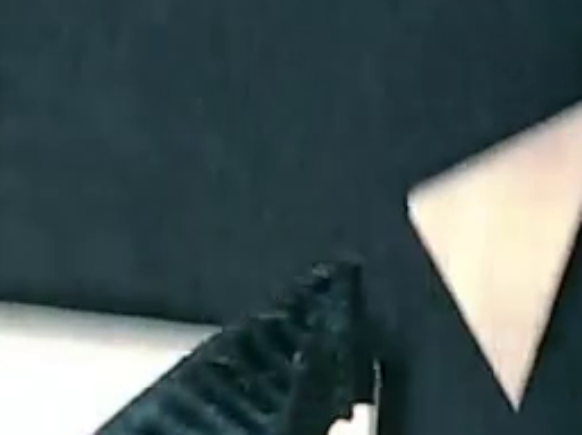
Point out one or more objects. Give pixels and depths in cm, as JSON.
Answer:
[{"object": "pale pink triangle", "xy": [512, 227], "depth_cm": 15.6}]

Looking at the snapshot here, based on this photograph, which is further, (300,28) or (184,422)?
(300,28)

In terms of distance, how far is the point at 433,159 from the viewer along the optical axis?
15.9 centimetres

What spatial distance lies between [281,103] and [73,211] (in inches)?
1.57

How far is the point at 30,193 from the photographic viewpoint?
0.176 metres

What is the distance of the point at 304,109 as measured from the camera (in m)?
0.162

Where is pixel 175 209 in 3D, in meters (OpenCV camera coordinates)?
(-0.018, -0.001, 0.171)

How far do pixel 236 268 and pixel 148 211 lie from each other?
1.7 cm

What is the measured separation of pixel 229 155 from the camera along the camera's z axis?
0.546ft

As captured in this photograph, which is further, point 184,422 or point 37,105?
point 37,105

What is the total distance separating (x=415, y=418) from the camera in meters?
0.171

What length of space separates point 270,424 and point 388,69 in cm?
7.1

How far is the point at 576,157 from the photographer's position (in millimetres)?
152

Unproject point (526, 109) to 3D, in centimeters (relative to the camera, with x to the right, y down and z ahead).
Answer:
(3.6, -1.6, 15.3)

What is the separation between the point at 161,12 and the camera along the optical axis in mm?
163

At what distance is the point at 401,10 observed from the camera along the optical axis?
0.154m

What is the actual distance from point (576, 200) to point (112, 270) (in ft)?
0.252
